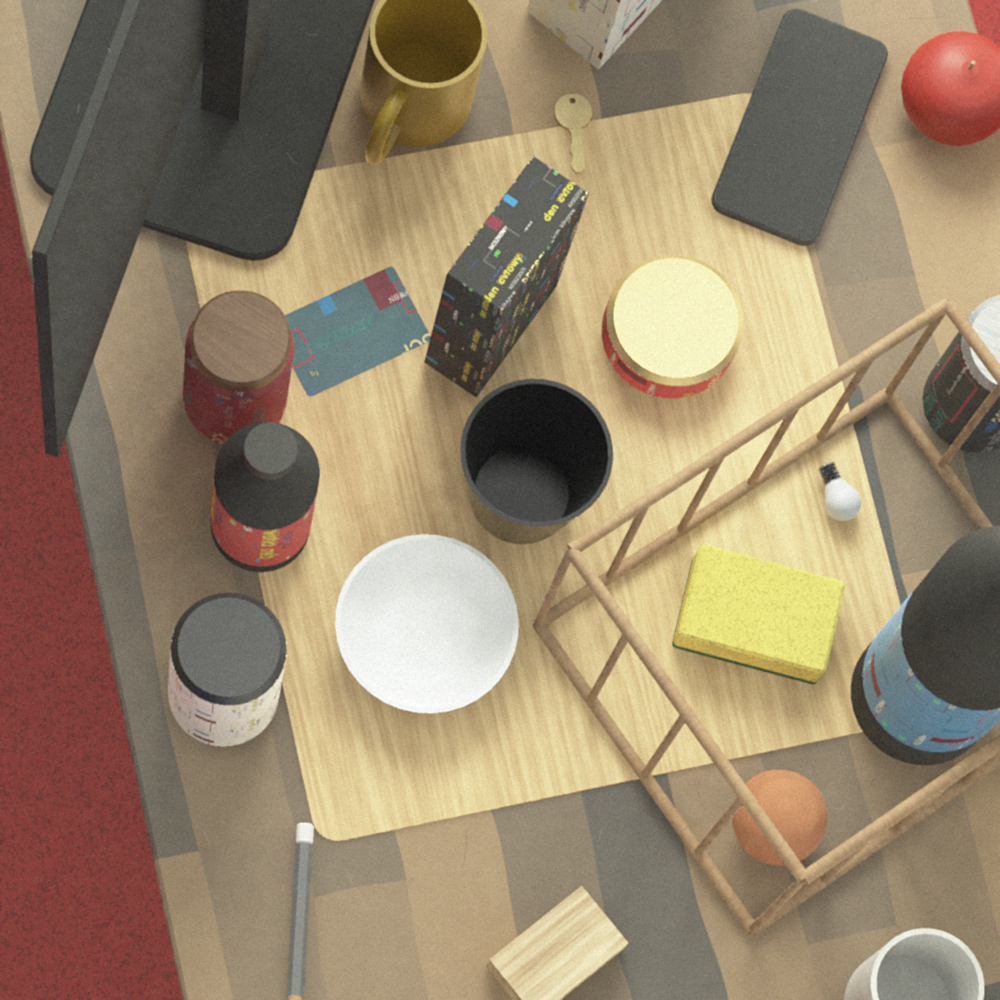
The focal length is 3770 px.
Query: what's the real distance the box near [504, 276] to the can near [672, 326]
(A) 1.0 feet (B) 0.6 feet (C) 1.7 feet
Result: (B)
Query: what's the real distance the block near [558, 951] to the bulb near [839, 494]
(A) 1.1 feet (B) 0.6 feet
Result: (A)
Query: what's the real distance the spot at [300, 281] to the spot at [324, 315]
In feet, please.
Result: 0.1 feet
Query: what's the real distance the spot at [584, 685] to the spot at [641, 898]
(A) 0.8 feet (B) 0.4 feet
Result: (B)
Query: what's the real distance the spot at [357, 750] to the spot at [484, 853]
(A) 0.2 feet (B) 0.6 feet (C) 0.3 feet
Result: (C)
Query: Tell me how far into the scene the spot at [324, 315] sits, measured from the camera.
(A) 14.1 feet (B) 7.6 feet
Result: (B)
Query: Distance of the block near [558, 951] from the lens?
(A) 2.8 feet (B) 7.3 feet (C) 4.5 feet (D) 1.7 feet
Result: (B)
